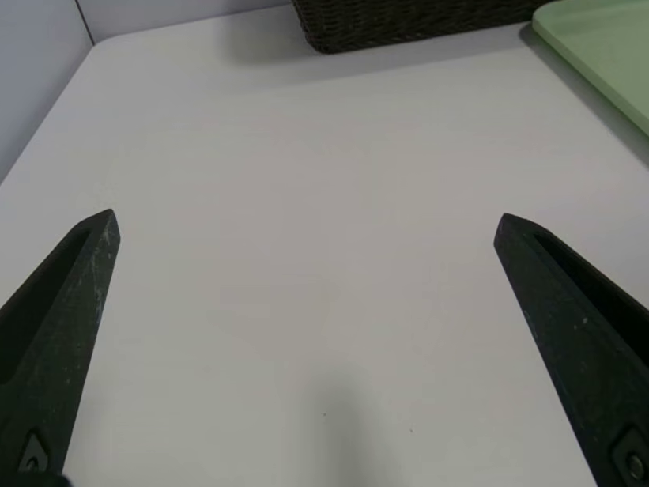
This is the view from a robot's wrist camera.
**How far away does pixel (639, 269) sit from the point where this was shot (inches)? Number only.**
9.5

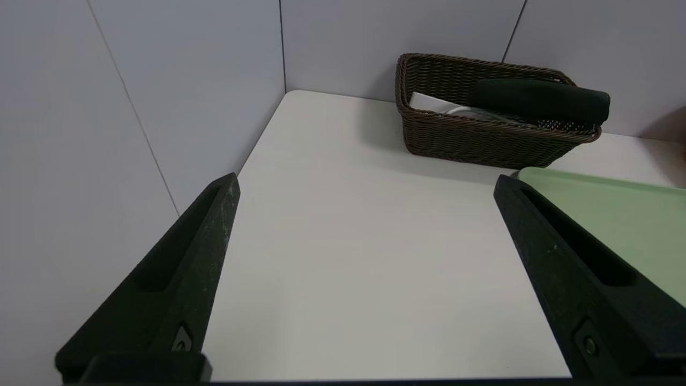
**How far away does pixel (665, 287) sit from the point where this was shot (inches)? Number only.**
16.4

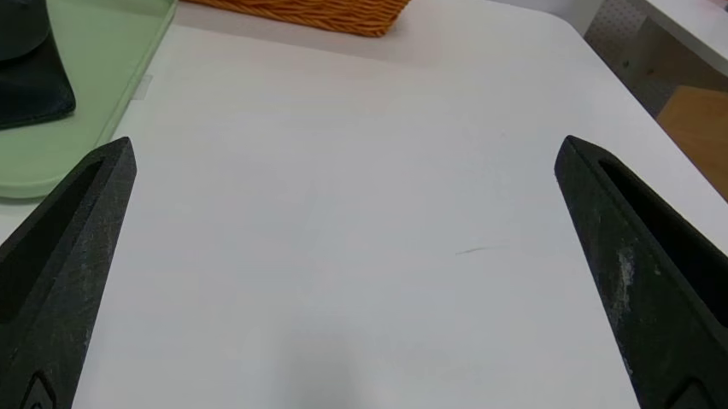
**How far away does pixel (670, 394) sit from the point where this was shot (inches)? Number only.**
3.4

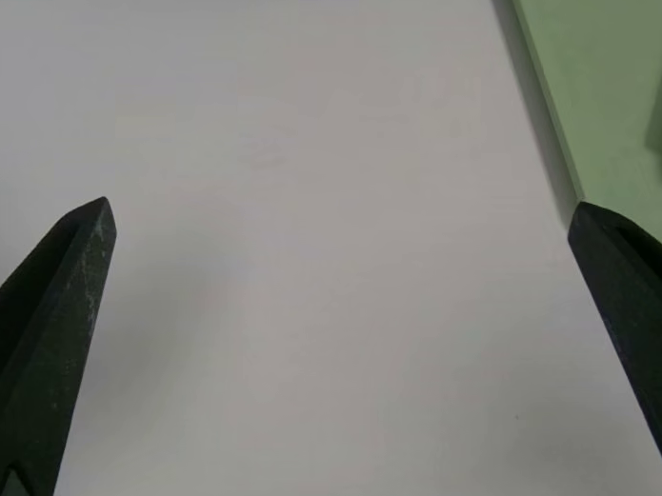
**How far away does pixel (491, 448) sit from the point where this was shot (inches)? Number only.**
11.5

